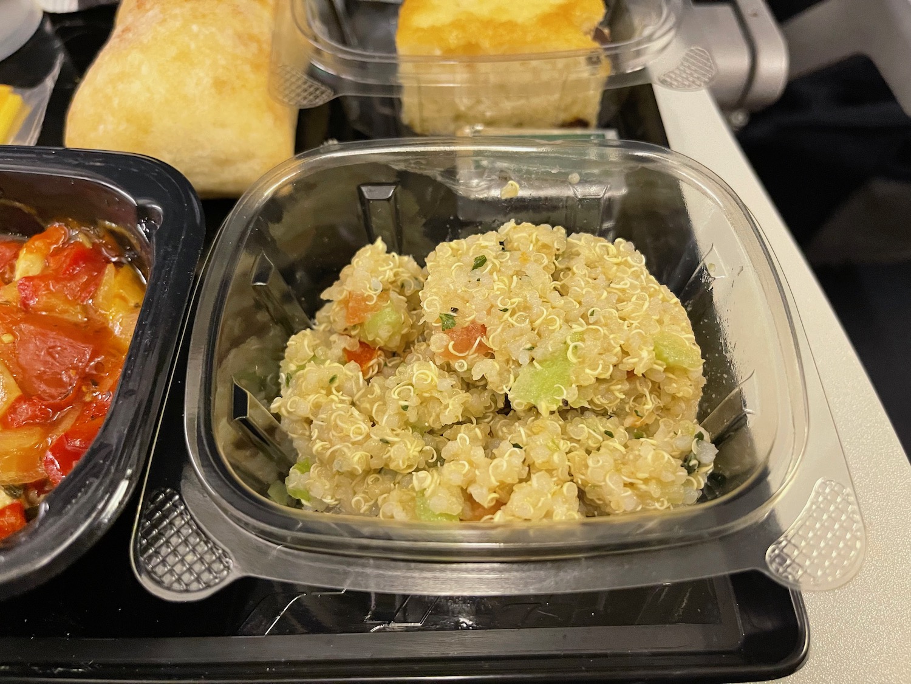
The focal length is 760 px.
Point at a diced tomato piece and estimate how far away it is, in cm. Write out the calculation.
Position in the image: (64, 277)
Edges: (19, 300), (103, 257)
Apparent span = √((103 − 19)² + (300 − 257)²) = 94 px
Physical span ≈ 1.9 cm
Distance from the camera = focal length × physical span / apparent span = 760 × 1.9 / 94 = 15.4 cm
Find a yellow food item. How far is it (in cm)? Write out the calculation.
Position in the image: (120, 301)
Edges: (112, 264), (124, 349)
Apparent span = √((124 − 112)² + (349 − 264)²) = 86 px
Physical span ≈ 1.7 cm
Distance from the camera = focal length × physical span / apparent span = 760 × 1.7 / 86 = 15.0 cm
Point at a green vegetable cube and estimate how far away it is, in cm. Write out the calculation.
Position in the image: (543, 383)
Edges: (510, 400), (572, 364)
Apparent span = √((572 − 510)² + (400 − 364)²) = 72 px
Physical span ≈ 1.2 cm
Distance from the camera = focal length × physical span / apparent span = 760 × 1.2 / 72 = 12.7 cm
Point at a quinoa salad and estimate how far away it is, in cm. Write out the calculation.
Position in the image: (495, 385)
Edges: (272, 403), (702, 377)
Apparent span = √((702 − 272)² + (403 − 377)²) = 431 px
Physical span ≈ 7.7 cm
Distance from the camera = focal length × physical span / apparent span = 760 × 7.7 / 431 = 13.6 cm
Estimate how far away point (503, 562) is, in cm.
11.6
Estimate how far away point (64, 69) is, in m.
0.215
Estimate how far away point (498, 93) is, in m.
0.183
